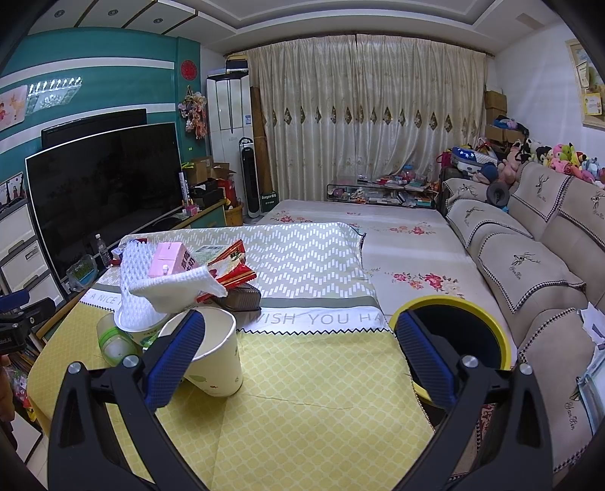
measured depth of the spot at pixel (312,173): 2.8 m
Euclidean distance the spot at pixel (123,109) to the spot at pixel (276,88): 1.9 m
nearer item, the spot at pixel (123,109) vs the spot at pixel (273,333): the spot at pixel (273,333)
